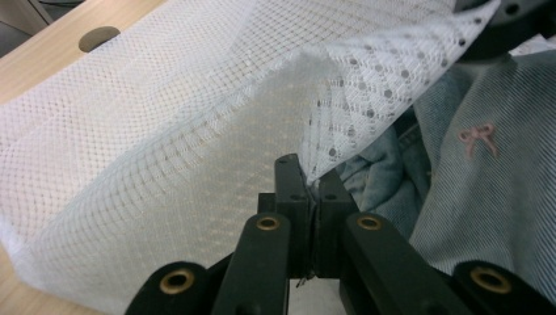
Question: camera distance: pixel 154,83 less than pixel 316,222?
A: No B: Yes
Answer: A: No

Question: Guess how far pixel 64,280 is from the lens.
A: 18 centimeters B: 8 centimeters C: 4 centimeters
Answer: A: 18 centimeters

Question: Give me the range from the camera to pixel 158,62.
A: 15 centimeters B: 31 centimeters
Answer: B: 31 centimeters

Question: In this photo, does pixel 173,118 lie less than 50 centimeters from the point the shot was taken from?
A: Yes B: No
Answer: A: Yes

Question: How much distance separates the camera from pixel 251,168?
A: 33 centimeters B: 15 centimeters
Answer: B: 15 centimeters

